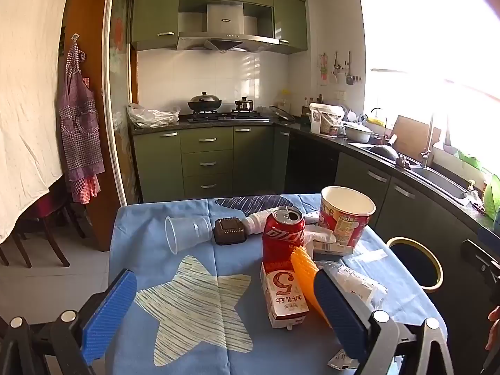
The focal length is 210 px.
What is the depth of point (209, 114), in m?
1.897
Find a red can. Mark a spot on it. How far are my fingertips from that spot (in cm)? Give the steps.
Where the fingertips would meet: at (224, 267), depth: about 13.1 cm
Red can: at (283, 232), depth: about 33.5 cm
Forward = object depth - fingertip depth = 33.5 - 13.1 = 20.4 cm
Right of the fingertips: about 9.5 cm
Down from the fingertips: about -0.1 cm
Straight-line distance = sqrt(forward^2 + right^2 + down^2) = sqrt(20.4^2 + 9.5^2 + (-0.1)^2) = 22.5 cm
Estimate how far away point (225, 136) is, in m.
1.804
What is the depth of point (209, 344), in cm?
26.0
